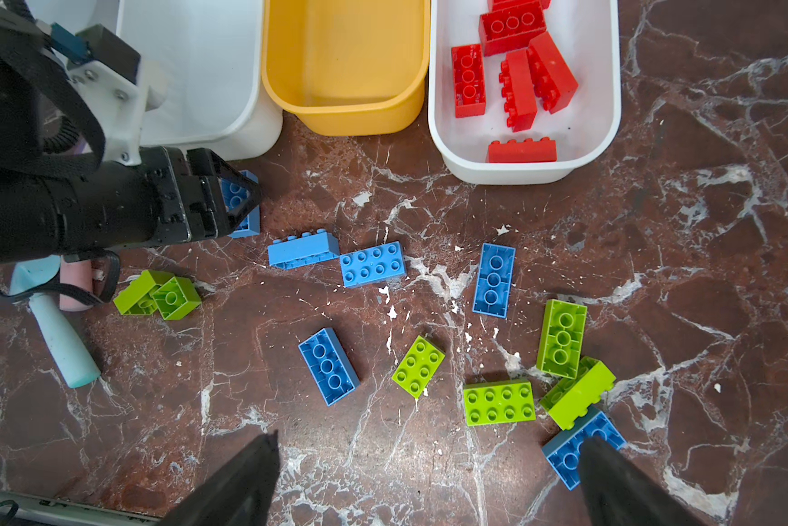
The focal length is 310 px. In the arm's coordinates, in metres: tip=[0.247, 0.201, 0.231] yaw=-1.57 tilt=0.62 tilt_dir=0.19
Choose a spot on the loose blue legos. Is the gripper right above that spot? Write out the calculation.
Loose blue legos: at (495, 278)
Going straight down, the gripper lands at: (451, 359)
Error right in the image: about 0.045 m
Error up in the image: about 0.075 m
Image right, in the arm's axes = (cos(yaw), sin(yaw)) = (cos(-1.57), sin(-1.57)) = (0.001, -1.000)
Image up, in the arm's axes = (-sin(yaw), cos(yaw)) = (1.000, 0.001)
Move = error right * image right + error up * image up = 0.045 * (0.001, -1.000) + 0.075 * (1.000, 0.001) = (0.075, -0.045) m
Goal = tip + move = (0.247, 0.201) + (0.075, -0.045) = (0.322, 0.156) m
Length of the move = sqrt(0.075^2 + (-0.045)^2) = 0.087 m
Lined up (within 0.02 m)? 0.087 >= 0.02, so no
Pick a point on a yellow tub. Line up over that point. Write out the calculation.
Yellow tub: at (349, 117)
Going straight down, the gripper lands at: (451, 359)
Error right in the image: about -0.093 m
Error up in the image: about 0.220 m
Image right, in the arm's axes = (cos(yaw), sin(yaw)) = (cos(-1.57), sin(-1.57)) = (0.001, -1.000)
Image up, in the arm's axes = (-sin(yaw), cos(yaw)) = (1.000, 0.001)
Move = error right * image right + error up * image up = -0.093 * (0.001, -1.000) + 0.220 * (1.000, 0.001) = (0.220, 0.093) m
Goal = tip + move = (0.247, 0.201) + (0.220, 0.093) = (0.467, 0.294) m
Length of the move = sqrt(0.220^2 + 0.093^2) = 0.239 m
Lined up before the move (within 0.02 m)? 0.239 >= 0.02, so no
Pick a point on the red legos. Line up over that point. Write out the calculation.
Red legos: at (514, 86)
Going straight down, the gripper lands at: (451, 359)
Error right in the image: about 0.068 m
Error up in the image: about 0.251 m
Image right, in the arm's axes = (cos(yaw), sin(yaw)) = (cos(-1.57), sin(-1.57)) = (0.001, -1.000)
Image up, in the arm's axes = (-sin(yaw), cos(yaw)) = (1.000, 0.001)
Move = error right * image right + error up * image up = 0.068 * (0.001, -1.000) + 0.251 * (1.000, 0.001) = (0.251, -0.068) m
Goal = tip + move = (0.247, 0.201) + (0.251, -0.068) = (0.498, 0.133) m
Length of the move = sqrt(0.251^2 + (-0.068)^2) = 0.260 m
Lined up before the move (within 0.02 m)? 0.260 >= 0.02, so no
